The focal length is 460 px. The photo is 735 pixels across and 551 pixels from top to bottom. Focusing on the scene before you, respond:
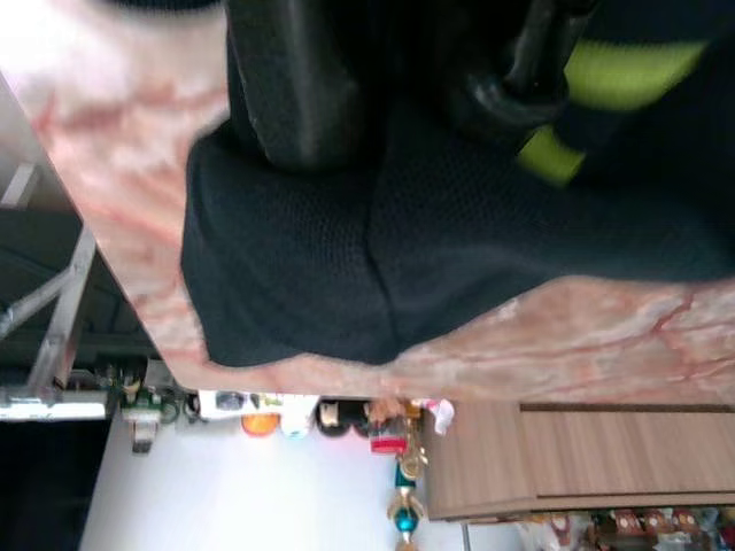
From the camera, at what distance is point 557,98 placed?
58 mm

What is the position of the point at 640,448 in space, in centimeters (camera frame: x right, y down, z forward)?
(53.9, 32.6, 89.9)

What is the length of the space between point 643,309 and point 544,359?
0.13 meters

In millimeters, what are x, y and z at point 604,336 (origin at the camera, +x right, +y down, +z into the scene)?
(248, 56, 479)

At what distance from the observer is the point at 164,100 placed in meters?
0.19

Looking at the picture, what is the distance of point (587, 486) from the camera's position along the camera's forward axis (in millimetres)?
850

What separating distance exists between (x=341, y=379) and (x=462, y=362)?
0.482 ft

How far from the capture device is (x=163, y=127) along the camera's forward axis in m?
0.20

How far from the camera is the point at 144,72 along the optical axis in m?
0.18

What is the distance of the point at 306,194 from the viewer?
0.198 feet

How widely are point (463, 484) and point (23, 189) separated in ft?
4.37

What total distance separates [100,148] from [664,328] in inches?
20.32

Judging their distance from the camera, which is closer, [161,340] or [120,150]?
[120,150]

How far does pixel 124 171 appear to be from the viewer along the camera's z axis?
22.7cm

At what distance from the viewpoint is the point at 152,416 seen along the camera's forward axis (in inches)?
47.31

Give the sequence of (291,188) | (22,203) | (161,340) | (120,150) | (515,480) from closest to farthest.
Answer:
1. (291,188)
2. (120,150)
3. (161,340)
4. (515,480)
5. (22,203)

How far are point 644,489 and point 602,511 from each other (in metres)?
0.11

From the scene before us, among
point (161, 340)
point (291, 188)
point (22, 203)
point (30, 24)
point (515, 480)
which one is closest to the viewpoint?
point (291, 188)

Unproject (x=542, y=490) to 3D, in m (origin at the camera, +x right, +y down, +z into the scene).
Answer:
(0.318, 0.378, 0.830)

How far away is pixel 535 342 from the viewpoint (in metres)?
0.48

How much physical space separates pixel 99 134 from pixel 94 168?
0.98 inches

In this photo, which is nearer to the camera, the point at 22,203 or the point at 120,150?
the point at 120,150

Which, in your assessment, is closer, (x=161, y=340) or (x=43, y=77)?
(x=43, y=77)
